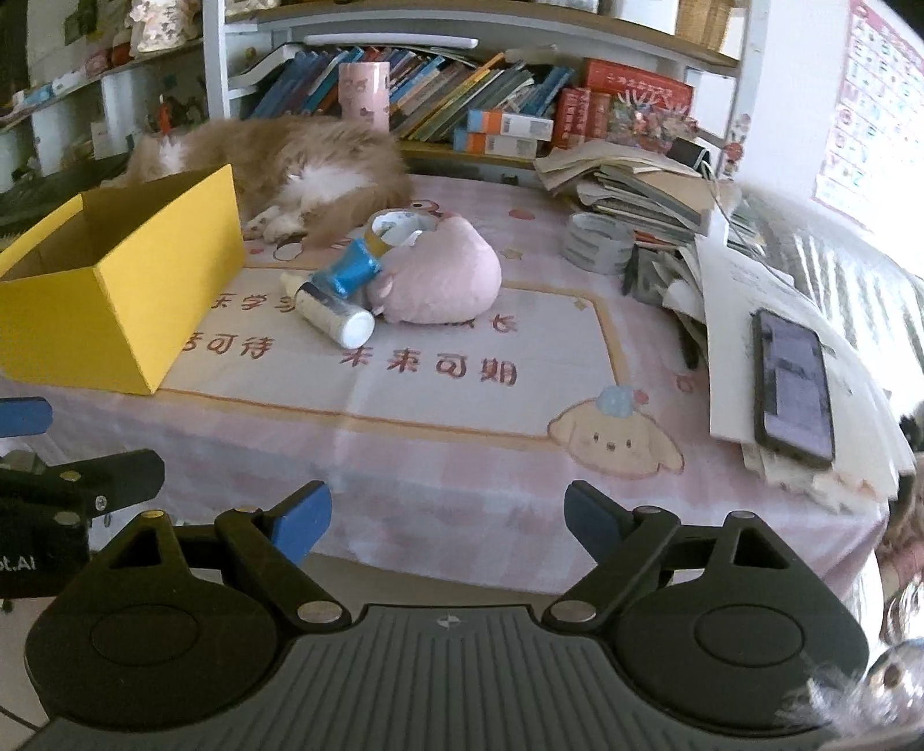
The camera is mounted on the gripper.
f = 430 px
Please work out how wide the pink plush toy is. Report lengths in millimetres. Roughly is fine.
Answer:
101
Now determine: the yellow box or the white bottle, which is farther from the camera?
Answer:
white bottle
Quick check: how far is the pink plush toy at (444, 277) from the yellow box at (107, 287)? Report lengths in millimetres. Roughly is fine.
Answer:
244
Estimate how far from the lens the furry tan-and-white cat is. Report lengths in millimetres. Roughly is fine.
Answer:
489
